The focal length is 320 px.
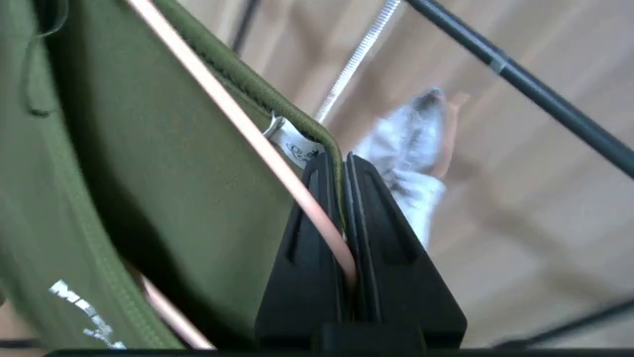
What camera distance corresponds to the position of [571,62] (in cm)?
55.7

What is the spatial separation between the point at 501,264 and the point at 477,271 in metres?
0.064

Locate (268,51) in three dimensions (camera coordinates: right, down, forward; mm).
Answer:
(-119, -336, 838)

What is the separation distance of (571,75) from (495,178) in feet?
0.790

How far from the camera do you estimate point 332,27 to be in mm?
729

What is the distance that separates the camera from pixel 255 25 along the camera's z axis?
83.8 centimetres

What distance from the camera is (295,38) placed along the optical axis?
2.512ft

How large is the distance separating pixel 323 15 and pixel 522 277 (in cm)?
79.5

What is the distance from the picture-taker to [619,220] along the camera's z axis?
641 millimetres

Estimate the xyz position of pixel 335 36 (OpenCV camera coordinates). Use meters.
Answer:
(0.049, -0.333, 0.743)

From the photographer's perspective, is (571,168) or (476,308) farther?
(476,308)

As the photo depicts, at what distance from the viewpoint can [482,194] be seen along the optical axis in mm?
746

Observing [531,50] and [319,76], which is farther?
[319,76]

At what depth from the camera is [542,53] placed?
0.570 meters

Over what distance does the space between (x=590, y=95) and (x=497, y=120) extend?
150mm

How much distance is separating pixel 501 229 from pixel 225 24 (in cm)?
88.2

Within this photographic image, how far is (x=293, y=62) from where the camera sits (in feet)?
2.624

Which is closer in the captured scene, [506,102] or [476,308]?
[506,102]

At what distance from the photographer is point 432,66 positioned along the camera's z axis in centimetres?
66.8

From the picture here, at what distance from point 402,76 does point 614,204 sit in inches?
19.42

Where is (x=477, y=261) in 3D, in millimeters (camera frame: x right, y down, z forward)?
(427, 213, 833)
